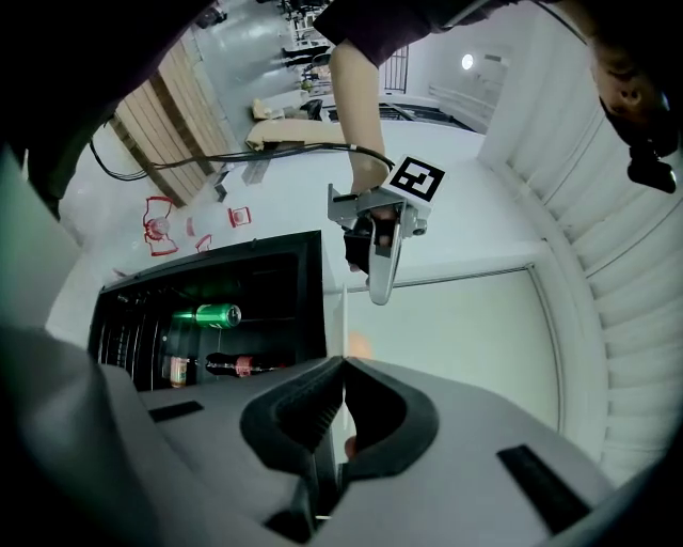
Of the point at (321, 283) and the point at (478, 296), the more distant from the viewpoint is the point at (478, 296).
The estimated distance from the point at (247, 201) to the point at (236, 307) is 109.9 centimeters.
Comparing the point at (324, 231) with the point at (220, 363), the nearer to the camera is the point at (220, 363).
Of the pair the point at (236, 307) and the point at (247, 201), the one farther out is the point at (247, 201).
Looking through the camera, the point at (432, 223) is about 86.9 centimeters away.
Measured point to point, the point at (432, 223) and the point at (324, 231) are 64.2 centimeters apart.
